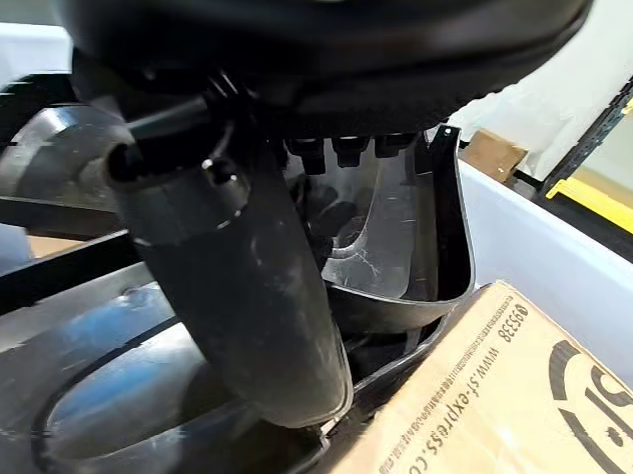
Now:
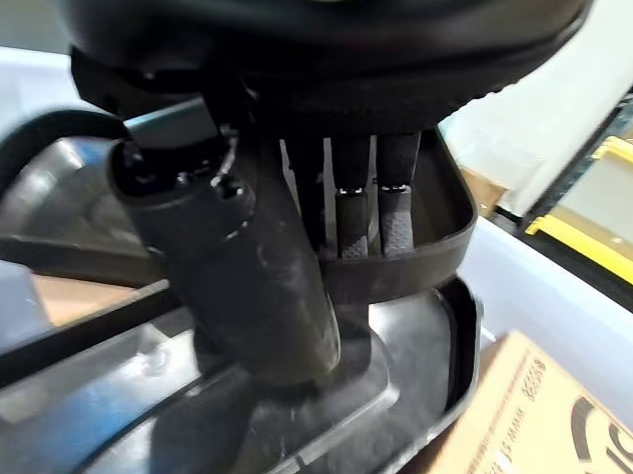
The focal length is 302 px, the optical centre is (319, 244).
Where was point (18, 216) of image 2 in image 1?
[10, 181]
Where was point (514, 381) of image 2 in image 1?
[490, 323]
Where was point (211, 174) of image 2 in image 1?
on the gripper
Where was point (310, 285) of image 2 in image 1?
on the gripper
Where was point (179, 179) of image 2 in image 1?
on the gripper
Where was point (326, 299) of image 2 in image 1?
on the gripper
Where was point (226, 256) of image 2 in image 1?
on the gripper
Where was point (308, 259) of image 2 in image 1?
on the gripper
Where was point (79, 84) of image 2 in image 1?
on the gripper
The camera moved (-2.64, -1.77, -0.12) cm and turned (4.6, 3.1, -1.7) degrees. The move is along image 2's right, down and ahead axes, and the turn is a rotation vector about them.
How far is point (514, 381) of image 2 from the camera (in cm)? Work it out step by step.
In image 1: (490, 323)
Lens distortion: small
Corrected for the turn = (490, 323) rotated by (-4.6, -3.1, 1.7) degrees = (470, 352)
Disparity in x = 470 - 514 = -44 px
Pixels from centre = 470 - 319 = 151 px
Depth = (focal length · move right - pixels from centre · move ahead) / disparity = (302 · (-2.64) - 151 · (-0.12)) / (-44) = (-797.28 - (-18.12)) / (-44) = -779.16 / (-44) = 17.7 cm
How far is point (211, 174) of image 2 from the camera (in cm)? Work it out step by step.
In image 1: it moves with the camera, so can't triangulate
Depth ≈ 5.5 cm
